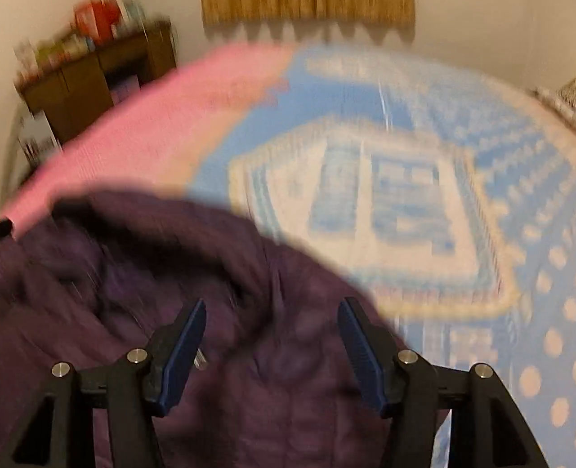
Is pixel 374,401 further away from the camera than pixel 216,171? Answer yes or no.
no

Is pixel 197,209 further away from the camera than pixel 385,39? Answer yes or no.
no

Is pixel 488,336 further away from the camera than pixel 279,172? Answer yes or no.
no

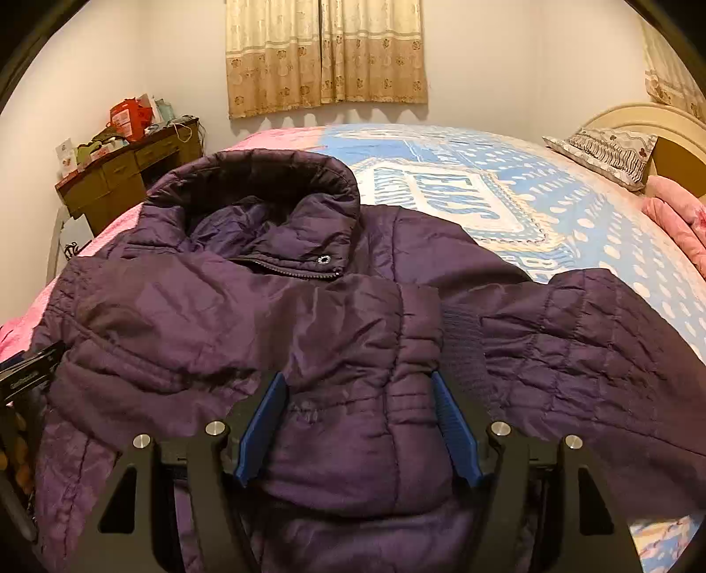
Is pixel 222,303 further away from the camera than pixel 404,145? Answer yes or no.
no

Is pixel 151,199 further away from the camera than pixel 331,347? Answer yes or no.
yes

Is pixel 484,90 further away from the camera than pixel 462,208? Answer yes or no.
yes

